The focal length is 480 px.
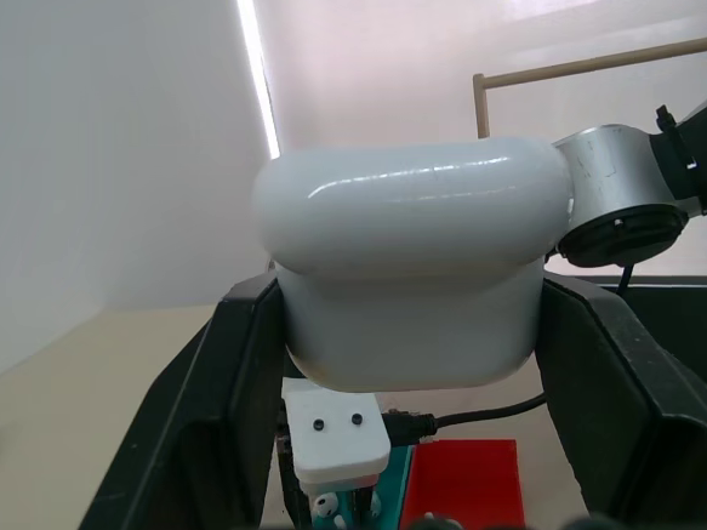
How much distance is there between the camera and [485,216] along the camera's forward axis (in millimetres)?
73

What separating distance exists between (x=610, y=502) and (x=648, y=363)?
0.021 m

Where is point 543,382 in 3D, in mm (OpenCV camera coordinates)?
(37, 23, 92)

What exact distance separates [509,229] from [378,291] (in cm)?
2.5

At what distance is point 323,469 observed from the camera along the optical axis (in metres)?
0.217

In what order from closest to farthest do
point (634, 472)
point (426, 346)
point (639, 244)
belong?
point (634, 472) < point (426, 346) < point (639, 244)

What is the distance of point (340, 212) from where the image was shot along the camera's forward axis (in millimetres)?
74

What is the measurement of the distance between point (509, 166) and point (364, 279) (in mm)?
30

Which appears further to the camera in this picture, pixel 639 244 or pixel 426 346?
pixel 639 244

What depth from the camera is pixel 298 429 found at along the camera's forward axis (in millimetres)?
232

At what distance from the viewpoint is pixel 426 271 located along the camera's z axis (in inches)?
3.11

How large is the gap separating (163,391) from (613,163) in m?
0.264

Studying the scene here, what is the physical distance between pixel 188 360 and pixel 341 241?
0.029 m

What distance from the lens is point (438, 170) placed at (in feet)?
0.245

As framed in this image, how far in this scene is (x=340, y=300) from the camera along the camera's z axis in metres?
0.086

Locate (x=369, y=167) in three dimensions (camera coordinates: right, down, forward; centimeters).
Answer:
(0.3, -1.5, 7.6)

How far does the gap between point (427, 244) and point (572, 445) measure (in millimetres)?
41

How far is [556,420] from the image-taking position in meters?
0.086

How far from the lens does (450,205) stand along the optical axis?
7.3 centimetres

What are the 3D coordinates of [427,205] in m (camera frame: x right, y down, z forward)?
(0.011, -0.009, 0.073)

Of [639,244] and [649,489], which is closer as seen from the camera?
[649,489]

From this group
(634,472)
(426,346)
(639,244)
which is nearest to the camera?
(634,472)
